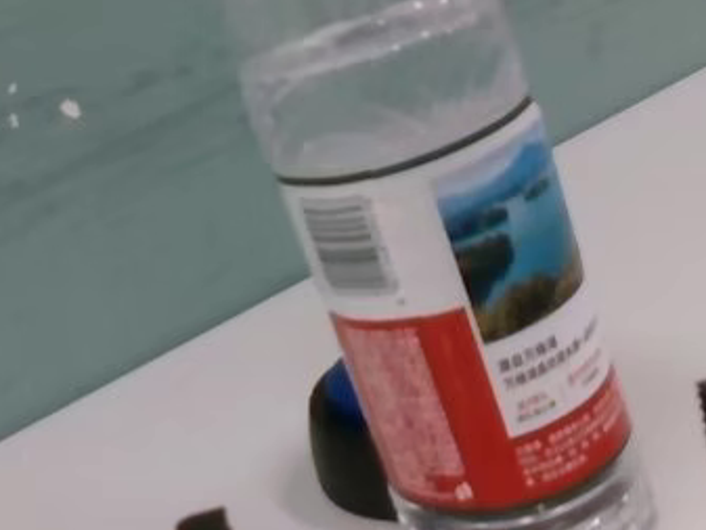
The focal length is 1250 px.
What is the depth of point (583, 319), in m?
0.30
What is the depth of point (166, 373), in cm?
57.1
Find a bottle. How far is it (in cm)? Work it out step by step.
Pixel: (394, 120)
Opposite edges: (283, 196), (536, 107)
Size in pixels = sqrt((536 - 283)**2 + (196 - 107)**2) = 268 px
Actual size ~ 6.1 cm
Depth = focal length * actual size / size in pixels = 1250 * 6.1 / 268 = 28.5 cm
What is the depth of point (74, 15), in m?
0.56
